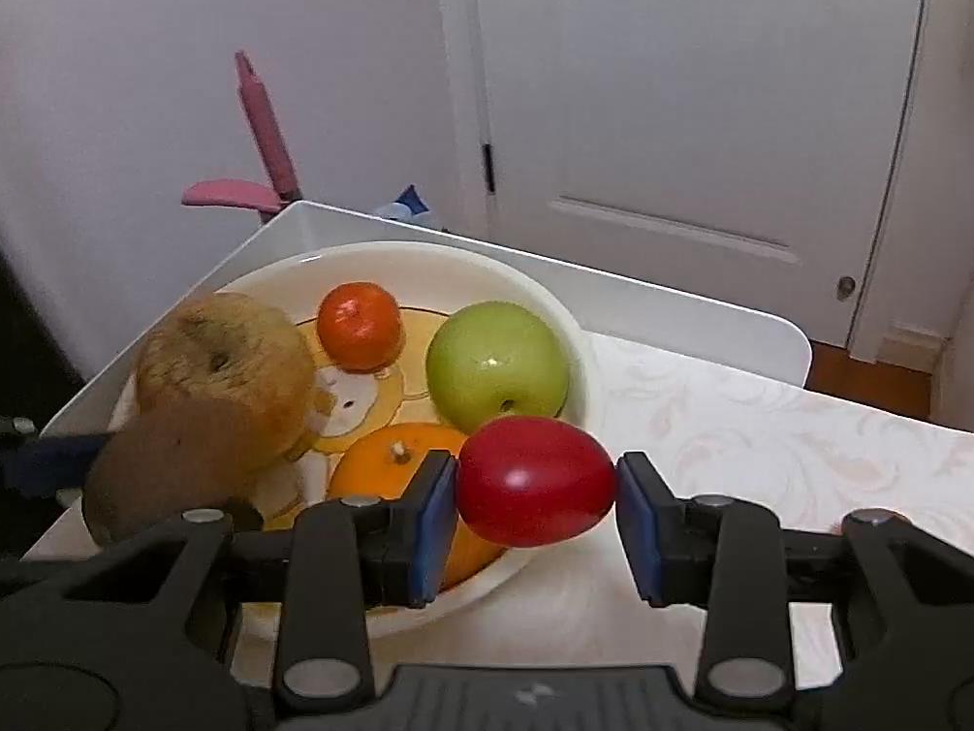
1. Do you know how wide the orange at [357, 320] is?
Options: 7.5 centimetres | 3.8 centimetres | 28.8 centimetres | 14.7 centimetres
3.8 centimetres
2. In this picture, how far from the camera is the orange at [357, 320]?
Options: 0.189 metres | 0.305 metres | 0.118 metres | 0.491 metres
0.305 metres
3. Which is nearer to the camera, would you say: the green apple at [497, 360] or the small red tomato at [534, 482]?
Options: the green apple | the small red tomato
the small red tomato
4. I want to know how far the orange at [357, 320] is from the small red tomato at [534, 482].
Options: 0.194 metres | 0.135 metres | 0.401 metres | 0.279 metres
0.194 metres
